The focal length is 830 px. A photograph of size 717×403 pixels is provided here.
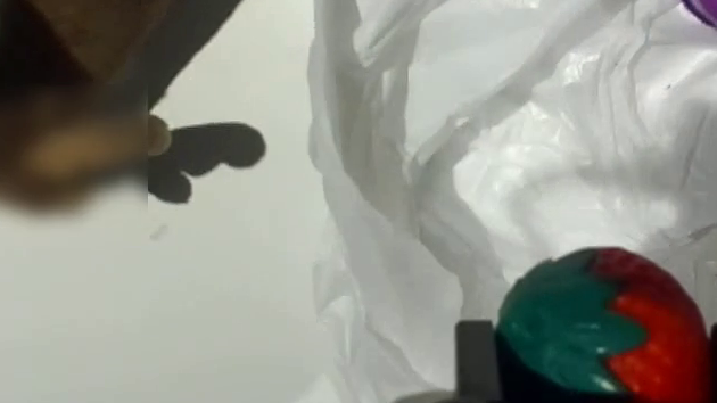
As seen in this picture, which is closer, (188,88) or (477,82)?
(477,82)

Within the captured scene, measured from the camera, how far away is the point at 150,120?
295 mm

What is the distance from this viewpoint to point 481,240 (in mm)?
329

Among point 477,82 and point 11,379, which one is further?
point 11,379

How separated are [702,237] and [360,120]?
0.137 m

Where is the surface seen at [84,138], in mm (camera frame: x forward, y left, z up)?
(289, 89, 20)

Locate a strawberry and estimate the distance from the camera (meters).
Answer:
(606, 362), 0.141 meters

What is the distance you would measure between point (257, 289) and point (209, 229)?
0.033 meters

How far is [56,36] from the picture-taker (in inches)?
11.68

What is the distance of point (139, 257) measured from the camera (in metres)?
0.377

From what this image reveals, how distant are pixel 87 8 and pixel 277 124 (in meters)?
0.085

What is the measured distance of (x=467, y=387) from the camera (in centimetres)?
13.4

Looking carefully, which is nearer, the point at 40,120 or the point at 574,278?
the point at 574,278

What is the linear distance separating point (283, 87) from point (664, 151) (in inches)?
5.86

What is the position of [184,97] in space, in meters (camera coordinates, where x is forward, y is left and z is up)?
(0.351, 0.069, 0.041)

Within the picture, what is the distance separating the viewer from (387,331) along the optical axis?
279 mm

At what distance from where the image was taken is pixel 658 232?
1.010ft

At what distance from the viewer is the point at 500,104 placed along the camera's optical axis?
0.299 meters
